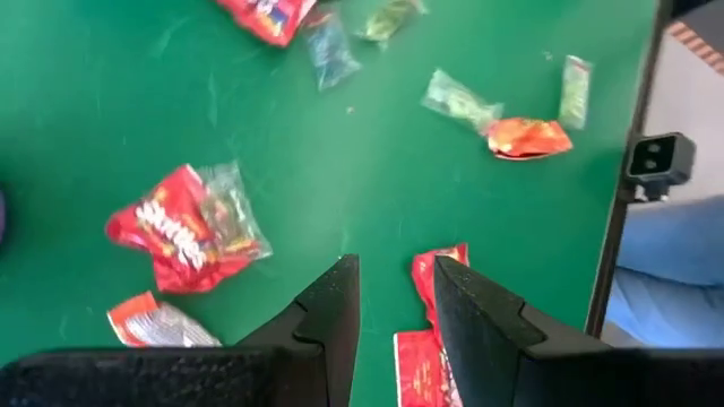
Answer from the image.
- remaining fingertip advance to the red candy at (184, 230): 5 inches
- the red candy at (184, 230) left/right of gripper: left
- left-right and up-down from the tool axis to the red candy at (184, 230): 5 inches to the left, then 2 inches down
